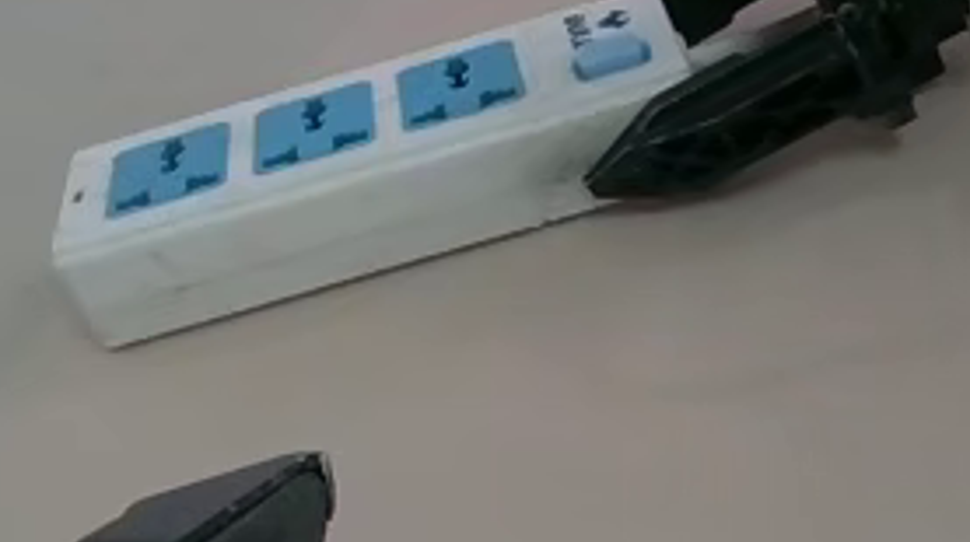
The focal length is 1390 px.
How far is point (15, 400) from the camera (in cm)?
40.3
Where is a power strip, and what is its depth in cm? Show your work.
Position in the image: (428, 152)
Opposite edges: (53, 261), (682, 79)
Size in the image = sqrt((682 - 53)^2 + (261 - 79)^2) = 655 px
True size ≈ 17.6 cm
Distance from the camera = focal length * true size / size in the image = 1390 * 17.6 / 655 = 37.3 cm
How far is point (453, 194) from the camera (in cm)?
37.9
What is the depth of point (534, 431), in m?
0.345
